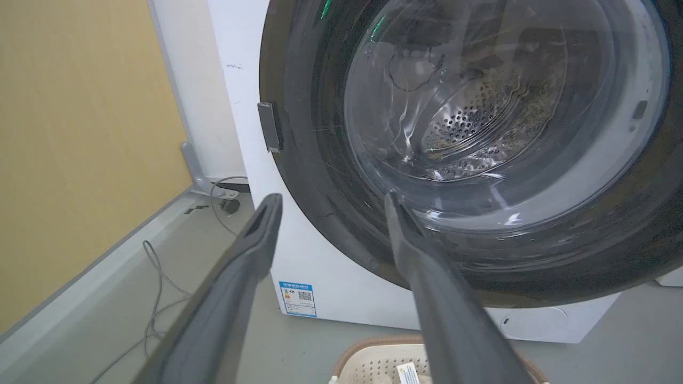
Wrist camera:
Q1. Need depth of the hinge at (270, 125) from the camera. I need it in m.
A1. 0.298 meters.

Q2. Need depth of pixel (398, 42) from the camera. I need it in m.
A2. 0.300 meters.

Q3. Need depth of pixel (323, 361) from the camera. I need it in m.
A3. 0.515 meters.

